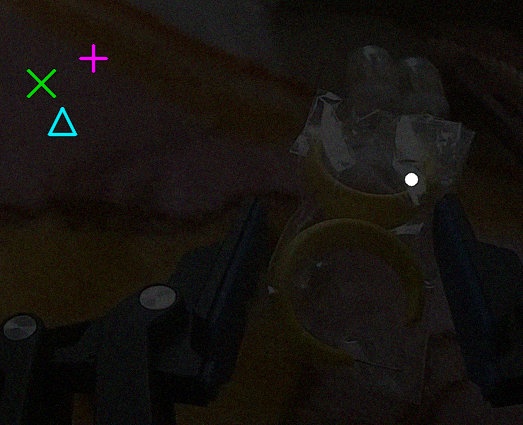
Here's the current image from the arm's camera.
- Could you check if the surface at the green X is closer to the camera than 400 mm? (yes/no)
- yes
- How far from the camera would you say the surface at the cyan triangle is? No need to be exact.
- about 185 mm
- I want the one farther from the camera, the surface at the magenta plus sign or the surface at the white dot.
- the surface at the magenta plus sign
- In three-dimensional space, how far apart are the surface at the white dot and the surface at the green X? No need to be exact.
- about 162 mm
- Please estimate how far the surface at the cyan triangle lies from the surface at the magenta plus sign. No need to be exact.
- about 37 mm
